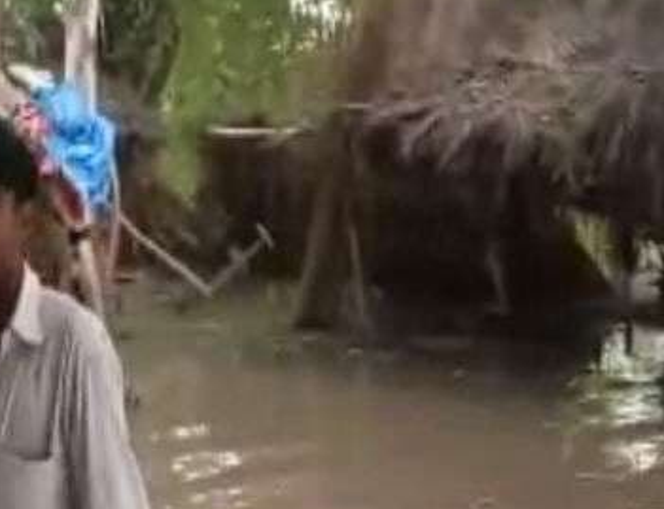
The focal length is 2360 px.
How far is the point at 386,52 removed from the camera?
16830mm

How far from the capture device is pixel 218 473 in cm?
1265

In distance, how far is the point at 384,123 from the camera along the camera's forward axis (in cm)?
1648

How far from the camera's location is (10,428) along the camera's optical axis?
305 cm

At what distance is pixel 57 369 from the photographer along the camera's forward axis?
3040mm

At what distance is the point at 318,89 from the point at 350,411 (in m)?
3.55

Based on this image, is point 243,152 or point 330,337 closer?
point 330,337

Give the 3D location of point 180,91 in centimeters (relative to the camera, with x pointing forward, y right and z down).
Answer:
(2216, -142, -153)

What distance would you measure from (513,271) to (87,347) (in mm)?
15126

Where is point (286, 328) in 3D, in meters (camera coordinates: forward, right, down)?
(18.66, -0.36, 0.58)

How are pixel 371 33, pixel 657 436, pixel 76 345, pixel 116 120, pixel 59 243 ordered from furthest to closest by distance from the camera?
pixel 116 120 > pixel 371 33 > pixel 657 436 > pixel 59 243 > pixel 76 345

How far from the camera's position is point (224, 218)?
22164mm

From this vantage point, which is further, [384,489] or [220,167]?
[220,167]

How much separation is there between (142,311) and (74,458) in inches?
674

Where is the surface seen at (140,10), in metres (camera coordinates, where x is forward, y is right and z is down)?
(22.92, -1.86, -2.38)

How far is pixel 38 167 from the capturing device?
3.12m

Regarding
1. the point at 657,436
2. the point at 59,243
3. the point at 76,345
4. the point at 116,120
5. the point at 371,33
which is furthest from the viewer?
the point at 116,120

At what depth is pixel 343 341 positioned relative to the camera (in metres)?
17.8

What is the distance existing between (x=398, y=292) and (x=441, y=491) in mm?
6192

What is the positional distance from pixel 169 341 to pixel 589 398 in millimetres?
4075

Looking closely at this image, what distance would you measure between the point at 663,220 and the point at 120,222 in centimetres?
557

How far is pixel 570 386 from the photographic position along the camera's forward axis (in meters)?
15.9

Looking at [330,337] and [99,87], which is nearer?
[330,337]
